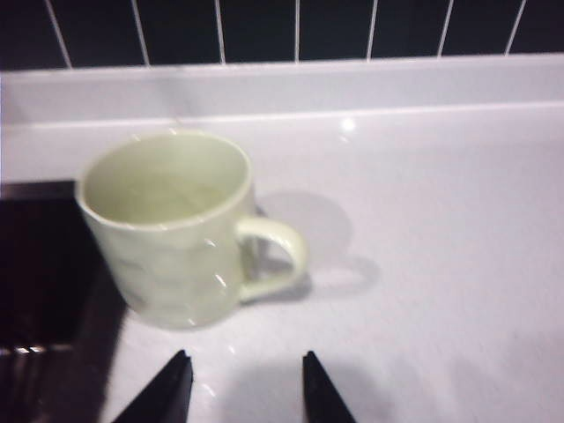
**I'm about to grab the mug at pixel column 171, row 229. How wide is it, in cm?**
8.3 cm

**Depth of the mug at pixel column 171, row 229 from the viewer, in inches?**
7.1 in

